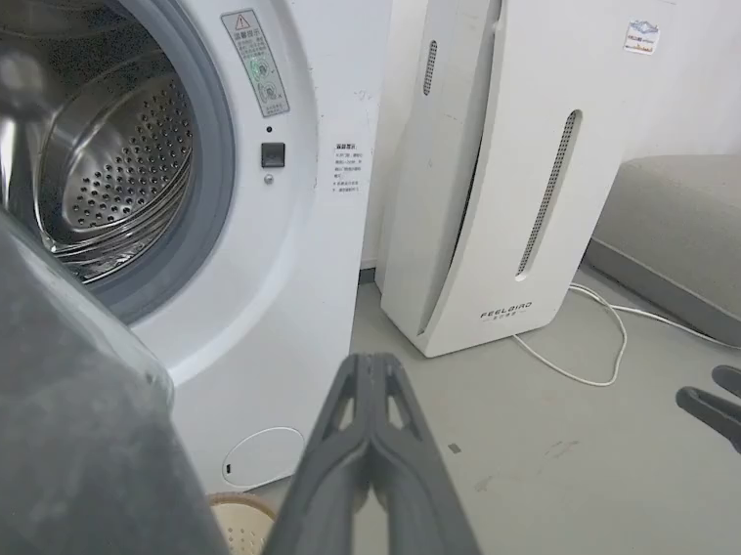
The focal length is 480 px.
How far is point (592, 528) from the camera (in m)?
0.725
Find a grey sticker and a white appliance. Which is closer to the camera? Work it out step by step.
Grey sticker: at (239, 21), depth ≈ 36.0 cm
White appliance: at (535, 70), depth ≈ 66.8 cm
Depths: 36.0 < 66.8
Answer: grey sticker
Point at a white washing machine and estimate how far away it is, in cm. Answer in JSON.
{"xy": [222, 200], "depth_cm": 43.5}
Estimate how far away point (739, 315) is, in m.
0.968
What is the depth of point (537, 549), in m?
0.683
